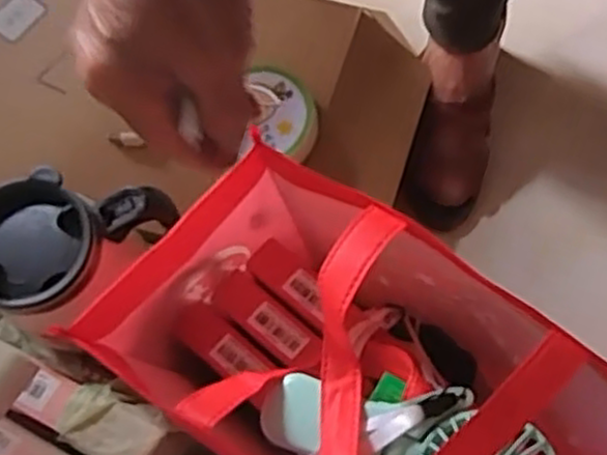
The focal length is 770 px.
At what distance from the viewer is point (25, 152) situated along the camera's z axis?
73.1cm

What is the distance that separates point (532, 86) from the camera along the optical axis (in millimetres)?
781

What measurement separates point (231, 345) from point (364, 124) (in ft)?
0.823

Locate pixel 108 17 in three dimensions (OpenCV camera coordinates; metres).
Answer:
(-0.068, -0.074, 0.293)

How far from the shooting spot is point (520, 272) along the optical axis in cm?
70.1

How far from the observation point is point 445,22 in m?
0.661

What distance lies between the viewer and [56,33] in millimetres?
765

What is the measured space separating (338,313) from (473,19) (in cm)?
35.2

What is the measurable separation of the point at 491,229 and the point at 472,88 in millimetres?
131

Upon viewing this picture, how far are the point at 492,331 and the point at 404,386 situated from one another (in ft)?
0.347

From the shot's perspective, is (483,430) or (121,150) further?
(121,150)

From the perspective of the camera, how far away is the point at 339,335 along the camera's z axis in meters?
0.432

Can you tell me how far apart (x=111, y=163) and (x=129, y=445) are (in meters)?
0.290

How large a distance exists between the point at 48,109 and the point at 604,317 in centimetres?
54.3

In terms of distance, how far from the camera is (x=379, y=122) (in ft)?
2.307

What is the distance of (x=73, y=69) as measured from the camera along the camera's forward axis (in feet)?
2.479

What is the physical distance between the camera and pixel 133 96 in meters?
0.301

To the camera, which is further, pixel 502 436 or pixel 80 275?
pixel 80 275

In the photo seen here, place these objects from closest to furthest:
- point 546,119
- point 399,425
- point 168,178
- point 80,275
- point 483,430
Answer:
point 483,430 < point 399,425 < point 80,275 < point 168,178 < point 546,119

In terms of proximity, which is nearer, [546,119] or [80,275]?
[80,275]

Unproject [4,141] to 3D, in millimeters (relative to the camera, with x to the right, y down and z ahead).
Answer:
(-264, -74, 737)

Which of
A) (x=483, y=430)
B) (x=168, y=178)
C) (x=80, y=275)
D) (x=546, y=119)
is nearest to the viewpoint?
(x=483, y=430)

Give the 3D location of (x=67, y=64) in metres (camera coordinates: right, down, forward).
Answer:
(-0.213, -0.146, 0.757)
